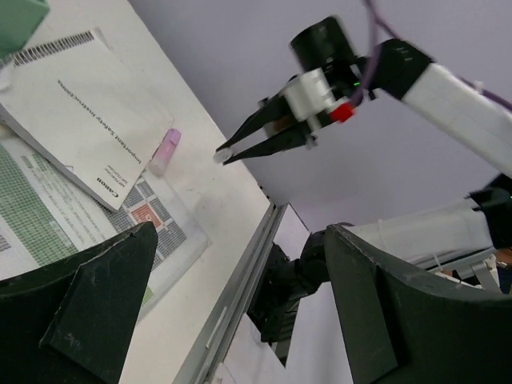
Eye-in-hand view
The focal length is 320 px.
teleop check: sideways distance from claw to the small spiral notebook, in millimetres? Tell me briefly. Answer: Around 201 mm left.
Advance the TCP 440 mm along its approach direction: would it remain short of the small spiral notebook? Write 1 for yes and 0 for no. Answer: 0
